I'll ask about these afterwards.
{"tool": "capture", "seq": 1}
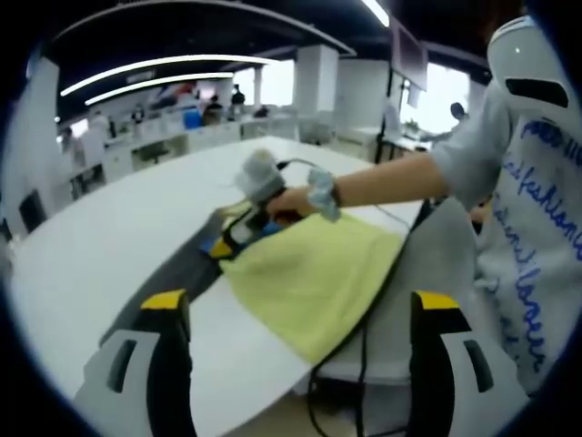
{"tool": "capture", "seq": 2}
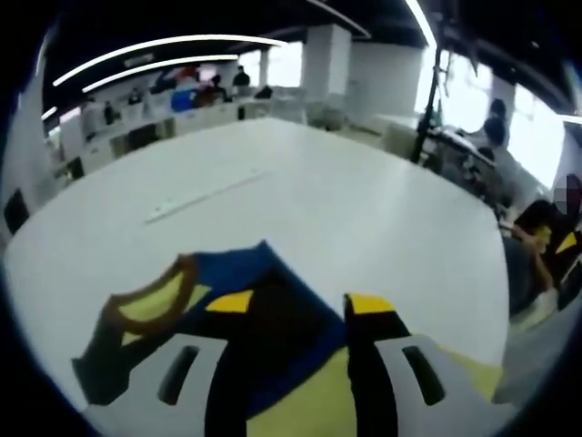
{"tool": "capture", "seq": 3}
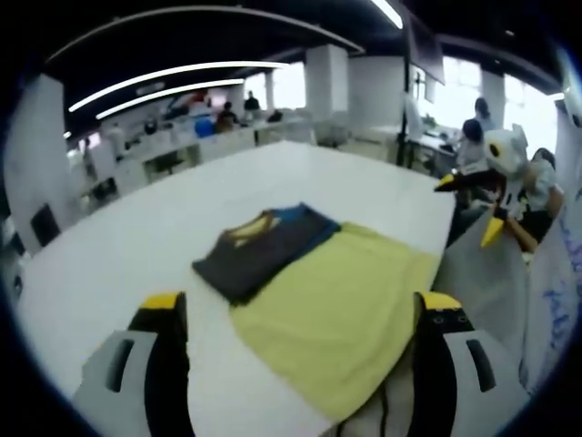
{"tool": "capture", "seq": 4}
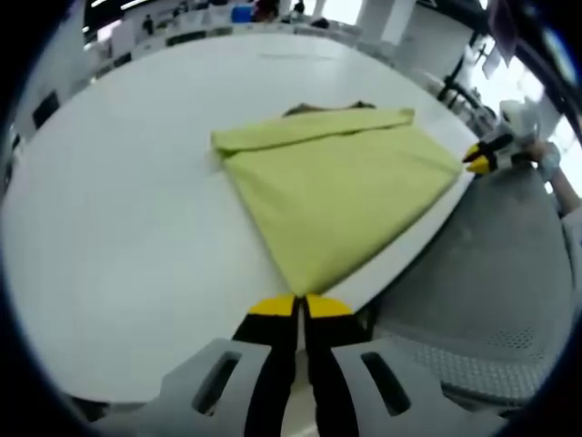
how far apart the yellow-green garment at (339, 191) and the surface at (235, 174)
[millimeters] 97 mm.
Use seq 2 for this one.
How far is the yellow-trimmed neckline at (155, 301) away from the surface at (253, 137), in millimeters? 638 mm.
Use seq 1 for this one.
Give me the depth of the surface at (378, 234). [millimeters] 465 mm.
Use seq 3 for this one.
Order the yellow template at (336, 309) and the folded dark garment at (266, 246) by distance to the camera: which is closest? The yellow template.
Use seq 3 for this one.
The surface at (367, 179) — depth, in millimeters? 718 mm.
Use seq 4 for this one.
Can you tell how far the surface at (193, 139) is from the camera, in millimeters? 192 mm.
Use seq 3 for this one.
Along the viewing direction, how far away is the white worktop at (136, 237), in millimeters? 440 mm.
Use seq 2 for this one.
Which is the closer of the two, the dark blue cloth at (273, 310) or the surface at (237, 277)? The dark blue cloth at (273, 310).
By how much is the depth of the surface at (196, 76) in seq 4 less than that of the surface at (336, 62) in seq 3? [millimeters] 3179 mm.
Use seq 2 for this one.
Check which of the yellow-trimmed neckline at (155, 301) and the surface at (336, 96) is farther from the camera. The surface at (336, 96).
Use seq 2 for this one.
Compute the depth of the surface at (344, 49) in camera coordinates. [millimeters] 3092 mm.
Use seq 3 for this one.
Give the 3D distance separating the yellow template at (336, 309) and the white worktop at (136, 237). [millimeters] 592 mm.
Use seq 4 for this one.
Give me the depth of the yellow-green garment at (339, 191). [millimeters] 173 mm.
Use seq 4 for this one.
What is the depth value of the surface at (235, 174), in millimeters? 171 mm.
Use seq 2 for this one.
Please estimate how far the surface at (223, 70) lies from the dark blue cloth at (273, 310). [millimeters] 6650 mm.
